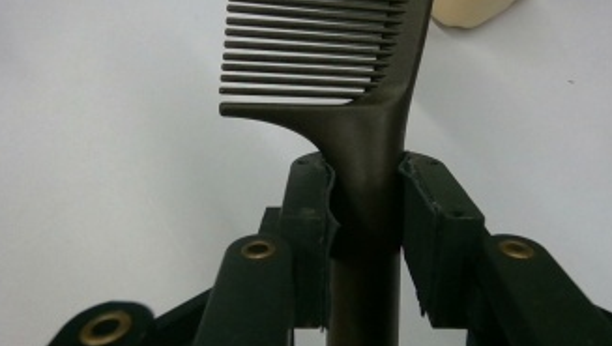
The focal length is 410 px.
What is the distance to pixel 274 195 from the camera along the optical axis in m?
0.21

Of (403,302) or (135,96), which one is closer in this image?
(403,302)

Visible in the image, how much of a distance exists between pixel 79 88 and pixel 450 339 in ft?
0.77

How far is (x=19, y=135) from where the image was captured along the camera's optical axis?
225 millimetres

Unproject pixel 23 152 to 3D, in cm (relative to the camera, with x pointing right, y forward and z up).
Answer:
(-14.8, 22.1, 1.1)

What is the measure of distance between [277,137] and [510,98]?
0.433ft

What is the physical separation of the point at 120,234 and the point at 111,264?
1.4 cm

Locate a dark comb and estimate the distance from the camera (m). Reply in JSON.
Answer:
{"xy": [347, 42], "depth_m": 0.093}

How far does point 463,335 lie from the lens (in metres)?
0.18

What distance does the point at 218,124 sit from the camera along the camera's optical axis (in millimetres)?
223

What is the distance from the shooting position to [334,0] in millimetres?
91

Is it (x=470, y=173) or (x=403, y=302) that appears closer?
(x=403, y=302)

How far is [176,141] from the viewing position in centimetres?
22.0

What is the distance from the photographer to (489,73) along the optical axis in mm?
228

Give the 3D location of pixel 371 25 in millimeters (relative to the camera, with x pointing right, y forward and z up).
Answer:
(15, 92, 34)

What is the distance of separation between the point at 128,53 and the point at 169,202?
99 millimetres

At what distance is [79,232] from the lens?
204 millimetres
